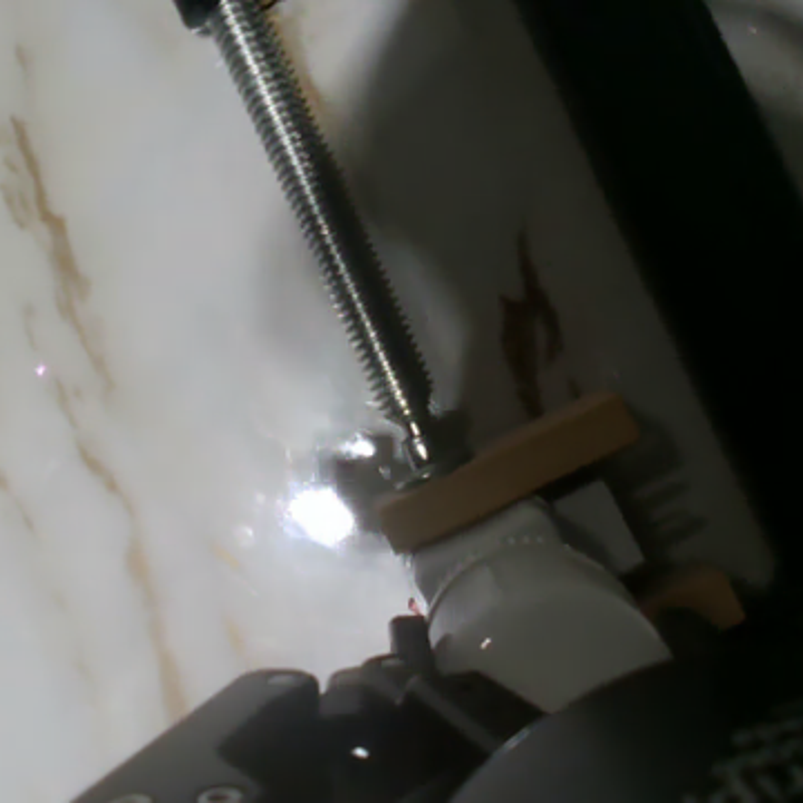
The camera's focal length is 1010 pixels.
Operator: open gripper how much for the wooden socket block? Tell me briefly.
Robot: Edge to edge, the wooden socket block spans 0.016 m.
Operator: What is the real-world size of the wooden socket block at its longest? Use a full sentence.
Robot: The estimated length of the wooden socket block is 0.069 m.
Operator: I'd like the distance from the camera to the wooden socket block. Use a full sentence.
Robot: Looking through the camera, the wooden socket block is about 0.255 m away.
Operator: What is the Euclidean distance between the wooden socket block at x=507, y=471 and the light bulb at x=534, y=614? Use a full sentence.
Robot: The distance separating the wooden socket block and the light bulb is roughly 0.067 m.
